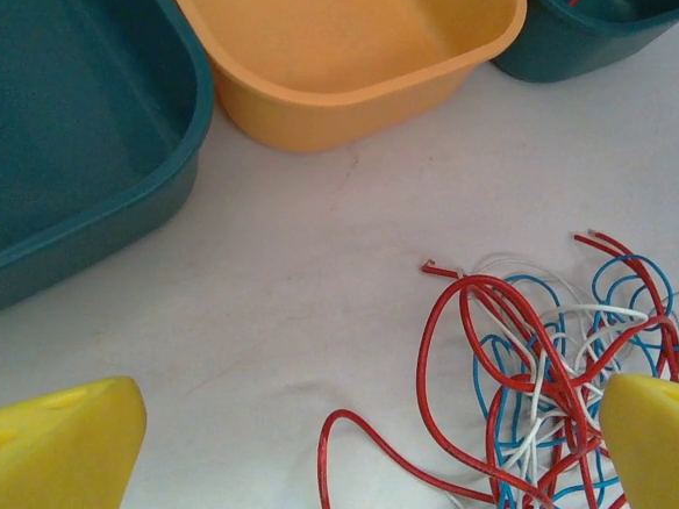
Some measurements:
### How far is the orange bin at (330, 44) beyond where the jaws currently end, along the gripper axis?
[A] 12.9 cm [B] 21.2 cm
B

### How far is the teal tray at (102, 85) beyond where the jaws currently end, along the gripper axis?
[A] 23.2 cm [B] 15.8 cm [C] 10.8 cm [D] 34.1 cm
B

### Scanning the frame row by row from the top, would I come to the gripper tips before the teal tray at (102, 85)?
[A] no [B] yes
A

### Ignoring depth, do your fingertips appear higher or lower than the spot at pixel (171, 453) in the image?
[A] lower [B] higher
B

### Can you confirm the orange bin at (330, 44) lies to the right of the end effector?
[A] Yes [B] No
B

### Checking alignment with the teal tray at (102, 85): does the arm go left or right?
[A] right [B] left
B

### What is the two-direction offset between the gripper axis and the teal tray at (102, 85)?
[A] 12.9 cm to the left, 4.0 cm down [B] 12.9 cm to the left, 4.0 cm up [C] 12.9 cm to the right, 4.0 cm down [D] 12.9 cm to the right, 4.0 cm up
B

